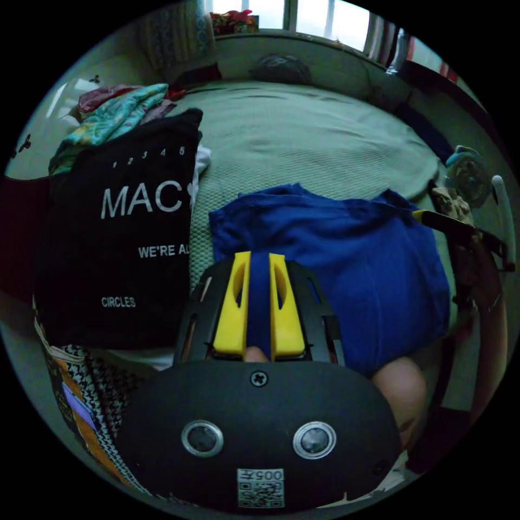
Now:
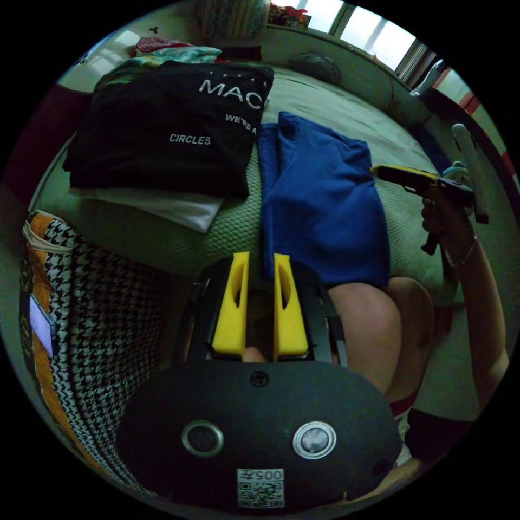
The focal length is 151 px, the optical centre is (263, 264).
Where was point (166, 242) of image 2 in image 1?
[146, 373]
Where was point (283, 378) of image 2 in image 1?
on the gripper
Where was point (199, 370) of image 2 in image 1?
on the gripper
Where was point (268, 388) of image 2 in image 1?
on the gripper
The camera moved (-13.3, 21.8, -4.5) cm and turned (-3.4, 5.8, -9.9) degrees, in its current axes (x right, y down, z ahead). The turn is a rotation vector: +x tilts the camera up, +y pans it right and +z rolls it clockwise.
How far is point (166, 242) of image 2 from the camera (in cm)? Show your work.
In image 1: (146, 373)
Lens distortion: too large to triangulate
Depth: about 24.7 cm
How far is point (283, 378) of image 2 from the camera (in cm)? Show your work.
In image 1: it moves with the camera, so can't triangulate
Depth: about 4.7 cm
